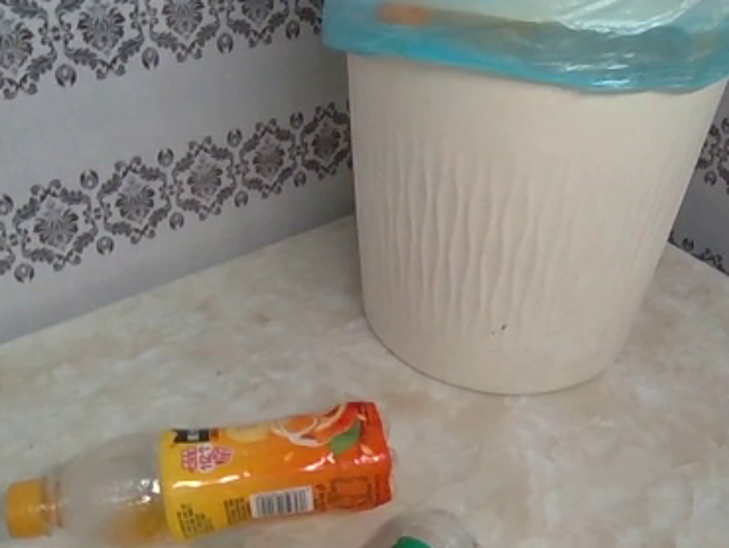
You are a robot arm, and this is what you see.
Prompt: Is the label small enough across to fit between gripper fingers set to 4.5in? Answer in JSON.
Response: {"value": true}

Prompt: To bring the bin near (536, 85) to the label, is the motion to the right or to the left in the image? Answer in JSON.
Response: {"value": "left"}

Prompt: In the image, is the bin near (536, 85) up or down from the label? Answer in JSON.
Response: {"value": "up"}

